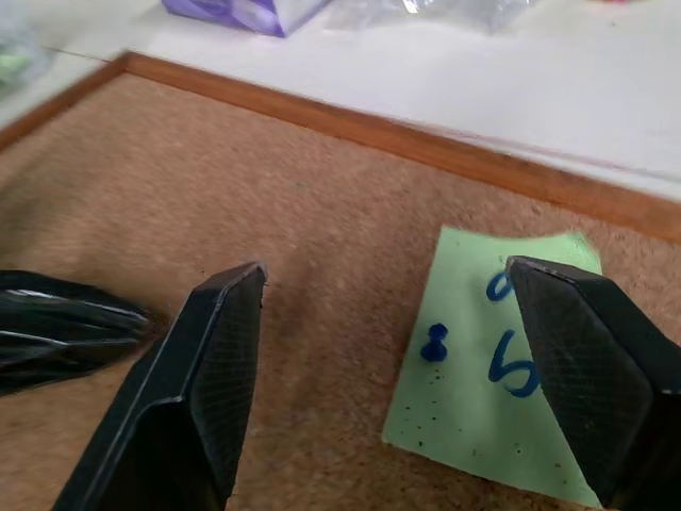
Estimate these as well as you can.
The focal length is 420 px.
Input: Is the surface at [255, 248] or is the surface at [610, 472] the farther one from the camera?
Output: surface at [255, 248]
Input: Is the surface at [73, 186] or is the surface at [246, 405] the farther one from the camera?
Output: surface at [73, 186]
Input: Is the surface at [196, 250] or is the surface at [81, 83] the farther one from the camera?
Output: surface at [81, 83]
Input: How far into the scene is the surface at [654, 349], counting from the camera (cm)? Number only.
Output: 6.0
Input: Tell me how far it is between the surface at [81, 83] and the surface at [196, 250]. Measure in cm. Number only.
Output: 17.2
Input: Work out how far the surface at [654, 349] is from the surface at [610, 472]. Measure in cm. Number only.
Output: 2.1
